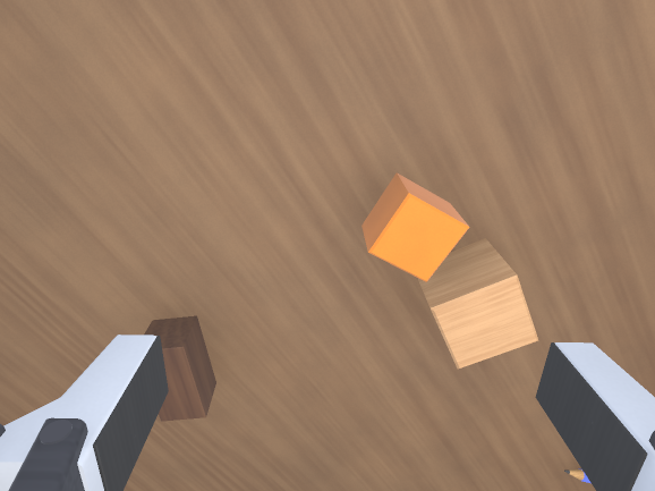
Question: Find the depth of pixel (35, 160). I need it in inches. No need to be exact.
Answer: 8

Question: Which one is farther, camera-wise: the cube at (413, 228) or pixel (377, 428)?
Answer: pixel (377, 428)

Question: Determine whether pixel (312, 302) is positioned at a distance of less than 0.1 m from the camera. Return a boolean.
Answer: False

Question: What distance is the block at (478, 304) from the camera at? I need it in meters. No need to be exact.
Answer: 0.19

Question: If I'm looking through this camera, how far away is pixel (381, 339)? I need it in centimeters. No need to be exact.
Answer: 25

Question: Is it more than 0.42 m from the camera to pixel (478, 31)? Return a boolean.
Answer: False

